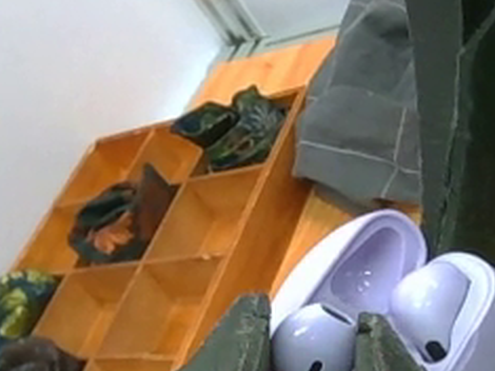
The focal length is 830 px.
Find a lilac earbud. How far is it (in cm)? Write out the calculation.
Location: (428, 296)
Opposite edges: (392, 298), (455, 317)
Apparent size = √((455 - 392)² + (317 - 298)²) = 66 px
Real size ≈ 1.2 cm
Depth = focal length × real size / apparent size = 830 × 1.2 / 66 = 15.1 cm
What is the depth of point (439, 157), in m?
0.177
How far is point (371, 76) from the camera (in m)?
0.604
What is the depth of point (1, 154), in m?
0.728
